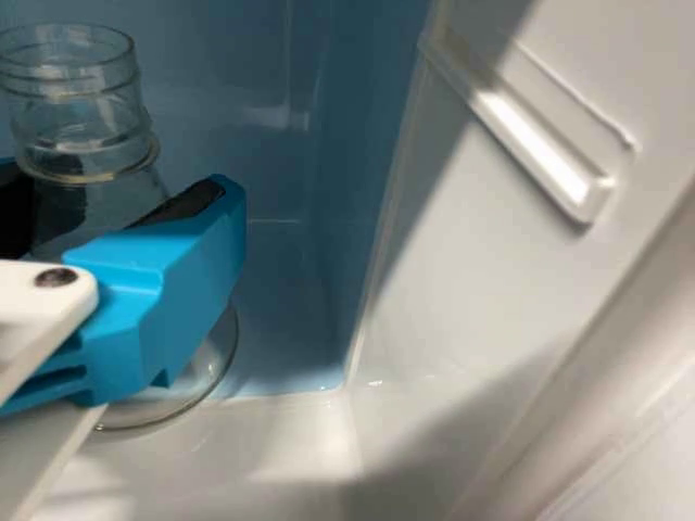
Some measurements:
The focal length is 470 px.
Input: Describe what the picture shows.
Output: A blue and white gripper holds a clear glass vessel inside a compartment with a blue back wall and a white side wall that has a moulded ledge.
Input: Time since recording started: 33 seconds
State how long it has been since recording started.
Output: 33 seconds
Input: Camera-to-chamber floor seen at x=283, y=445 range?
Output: About 198 millimeters from the camera.
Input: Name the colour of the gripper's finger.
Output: Bright blue with black pads
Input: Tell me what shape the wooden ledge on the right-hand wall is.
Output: It's a long, narrow bar, but it's white and smooth, not wooden-looking.
